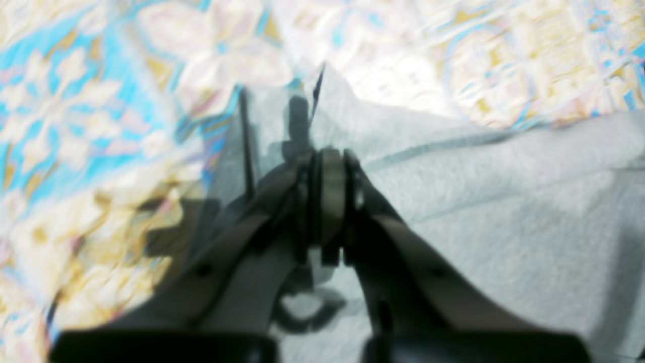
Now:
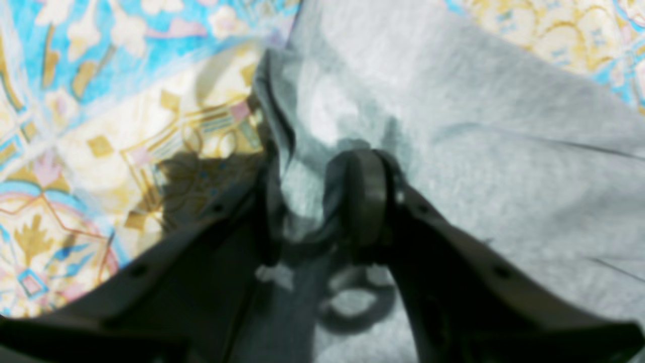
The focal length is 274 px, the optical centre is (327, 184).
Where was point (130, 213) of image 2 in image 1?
[61, 287]
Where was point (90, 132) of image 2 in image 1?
[34, 224]
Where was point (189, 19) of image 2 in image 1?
[122, 142]
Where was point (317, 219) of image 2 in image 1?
hidden
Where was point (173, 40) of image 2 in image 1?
[109, 157]
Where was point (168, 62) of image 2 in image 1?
[103, 172]
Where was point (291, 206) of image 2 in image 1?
hidden
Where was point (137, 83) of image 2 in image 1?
[76, 188]
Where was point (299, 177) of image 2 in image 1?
hidden
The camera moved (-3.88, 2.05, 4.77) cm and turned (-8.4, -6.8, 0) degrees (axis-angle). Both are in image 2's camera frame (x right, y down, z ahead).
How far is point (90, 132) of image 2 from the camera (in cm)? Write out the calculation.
Match in image 1: (34, 224)
Lens distortion: too large to triangulate
Depth: about 10.9 cm
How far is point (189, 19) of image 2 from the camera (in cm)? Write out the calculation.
Match in image 1: (122, 142)
Lens distortion: small
Without the rotation = (122, 142) rotated by (8.4, 6.8, 0) degrees = (163, 105)
Shift in y = 105 - 19 = 86 px
Pixels from centre = 105 - 184 = -79 px
Depth = (focal length * move down - pixels from centre * move ahead) / shift = (274 * 2.05 - (-79) * 4.77) / 86 = (561.7 - (-376.83)) / 86 = 938.53 / 86 = 10.9 cm
